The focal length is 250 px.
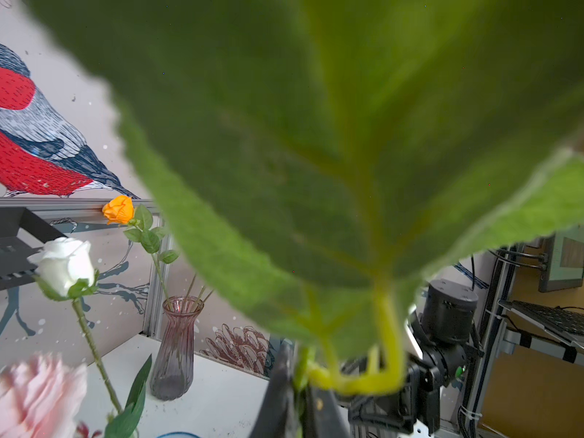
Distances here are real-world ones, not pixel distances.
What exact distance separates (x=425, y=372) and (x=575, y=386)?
0.813 meters

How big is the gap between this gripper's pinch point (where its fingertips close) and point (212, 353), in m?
0.901

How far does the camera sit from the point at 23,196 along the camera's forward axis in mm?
486

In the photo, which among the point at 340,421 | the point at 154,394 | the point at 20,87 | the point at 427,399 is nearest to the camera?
the point at 340,421

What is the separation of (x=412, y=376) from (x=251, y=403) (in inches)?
21.57

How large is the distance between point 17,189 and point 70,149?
4.79 inches

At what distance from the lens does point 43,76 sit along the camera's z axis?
48.1 centimetres

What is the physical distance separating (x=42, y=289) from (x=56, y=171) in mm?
422

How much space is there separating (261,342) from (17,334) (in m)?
0.579

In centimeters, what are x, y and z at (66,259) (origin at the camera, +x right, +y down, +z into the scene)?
(-22.1, 3.7, 24.6)

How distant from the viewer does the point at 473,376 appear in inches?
26.75

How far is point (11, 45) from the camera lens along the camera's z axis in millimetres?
431

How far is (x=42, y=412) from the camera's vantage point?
143mm

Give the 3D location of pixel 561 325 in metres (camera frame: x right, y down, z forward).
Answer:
(0.573, 0.211, 0.518)

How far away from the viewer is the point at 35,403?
143mm

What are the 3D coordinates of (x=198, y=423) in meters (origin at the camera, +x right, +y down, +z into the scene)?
(-0.217, 0.442, 0.583)

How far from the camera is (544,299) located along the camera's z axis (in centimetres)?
66.5

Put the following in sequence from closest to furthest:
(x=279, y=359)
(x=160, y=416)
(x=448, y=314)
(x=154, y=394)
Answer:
(x=279, y=359) < (x=448, y=314) < (x=160, y=416) < (x=154, y=394)

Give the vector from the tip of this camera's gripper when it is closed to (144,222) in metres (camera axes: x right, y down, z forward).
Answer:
(-0.365, -0.040, 0.520)

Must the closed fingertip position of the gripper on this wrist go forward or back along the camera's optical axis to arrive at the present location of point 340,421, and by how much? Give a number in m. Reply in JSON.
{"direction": "back", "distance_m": 0.034}

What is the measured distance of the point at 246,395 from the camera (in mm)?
685

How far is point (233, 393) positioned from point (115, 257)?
0.488 metres

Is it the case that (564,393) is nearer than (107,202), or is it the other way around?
(107,202)

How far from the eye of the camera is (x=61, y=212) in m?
0.520

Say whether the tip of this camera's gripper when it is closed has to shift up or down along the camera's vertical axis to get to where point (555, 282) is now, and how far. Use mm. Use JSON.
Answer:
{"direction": "down", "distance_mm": 80}

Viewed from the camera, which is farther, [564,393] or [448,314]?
[564,393]

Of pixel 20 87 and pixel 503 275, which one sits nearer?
pixel 20 87
